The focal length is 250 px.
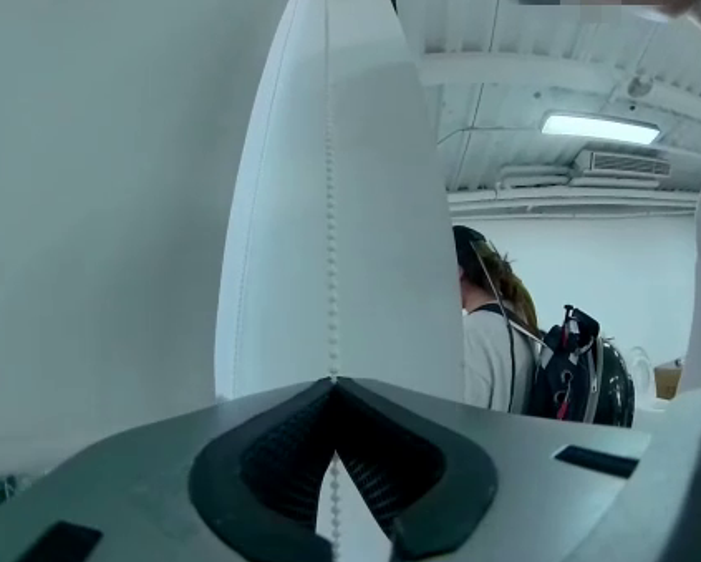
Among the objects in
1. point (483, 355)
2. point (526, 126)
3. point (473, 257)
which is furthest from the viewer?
point (526, 126)

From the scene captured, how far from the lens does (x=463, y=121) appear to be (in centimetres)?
169.8

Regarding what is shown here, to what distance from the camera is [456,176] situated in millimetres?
2432

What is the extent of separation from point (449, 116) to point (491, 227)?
4.473 feet

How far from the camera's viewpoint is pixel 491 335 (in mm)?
488

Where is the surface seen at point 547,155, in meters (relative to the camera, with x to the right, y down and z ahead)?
(1.960, -1.178, 1.950)

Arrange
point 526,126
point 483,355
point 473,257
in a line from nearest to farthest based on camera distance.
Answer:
point 483,355, point 473,257, point 526,126

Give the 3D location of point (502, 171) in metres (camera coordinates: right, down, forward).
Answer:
(1.568, -1.074, 2.213)

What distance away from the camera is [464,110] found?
1.580 m

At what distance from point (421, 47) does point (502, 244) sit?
6.849 feet

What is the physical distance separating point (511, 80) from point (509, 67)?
9.2cm

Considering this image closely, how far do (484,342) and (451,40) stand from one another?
166.2cm

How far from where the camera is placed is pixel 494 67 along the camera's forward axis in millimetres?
1122

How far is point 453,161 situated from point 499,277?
208.3 cm

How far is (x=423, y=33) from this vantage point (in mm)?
1019

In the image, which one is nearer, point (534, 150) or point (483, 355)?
point (483, 355)

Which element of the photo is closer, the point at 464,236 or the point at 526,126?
the point at 464,236

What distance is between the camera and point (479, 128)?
175.3 centimetres

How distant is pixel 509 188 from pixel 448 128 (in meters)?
0.875

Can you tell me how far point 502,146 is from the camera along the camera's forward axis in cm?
192.9

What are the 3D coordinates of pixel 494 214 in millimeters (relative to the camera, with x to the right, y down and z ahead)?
(1575, -692, 2485)

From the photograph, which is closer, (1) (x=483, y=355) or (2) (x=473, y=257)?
(1) (x=483, y=355)

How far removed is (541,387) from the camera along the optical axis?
438mm
